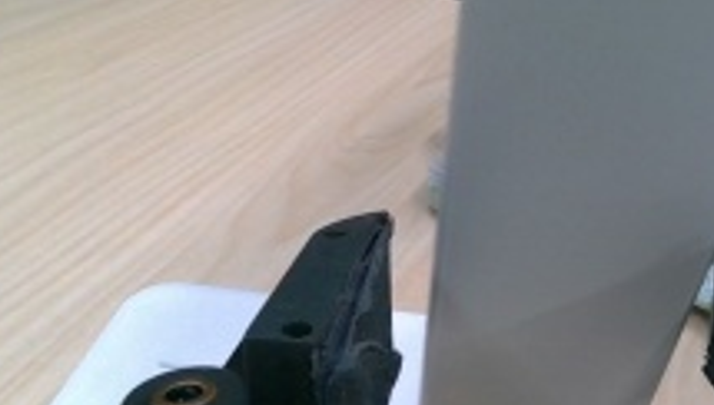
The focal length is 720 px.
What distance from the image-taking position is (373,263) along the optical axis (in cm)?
9.2

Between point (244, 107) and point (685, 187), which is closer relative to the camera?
point (685, 187)

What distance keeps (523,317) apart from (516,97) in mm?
32

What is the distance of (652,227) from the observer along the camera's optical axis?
0.08 meters

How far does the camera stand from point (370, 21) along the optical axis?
1.633 feet

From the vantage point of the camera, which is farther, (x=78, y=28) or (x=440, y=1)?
(x=440, y=1)

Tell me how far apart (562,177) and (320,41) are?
0.40 metres

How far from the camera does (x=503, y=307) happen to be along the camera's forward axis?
0.10 meters

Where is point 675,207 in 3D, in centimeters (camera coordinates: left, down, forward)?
(-3.8, 0.0, 8.2)

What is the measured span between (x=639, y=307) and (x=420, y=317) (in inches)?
7.18

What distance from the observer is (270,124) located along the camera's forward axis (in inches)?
15.12

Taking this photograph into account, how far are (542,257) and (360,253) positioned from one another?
0.076 ft

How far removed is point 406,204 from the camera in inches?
12.94

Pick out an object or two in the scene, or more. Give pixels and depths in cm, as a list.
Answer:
- post [572,170]: 8.2 cm

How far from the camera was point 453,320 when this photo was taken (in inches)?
3.84

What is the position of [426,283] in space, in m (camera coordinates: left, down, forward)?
(-0.028, 0.032, 0.287)

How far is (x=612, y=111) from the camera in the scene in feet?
0.25

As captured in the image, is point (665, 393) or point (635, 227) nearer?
point (635, 227)
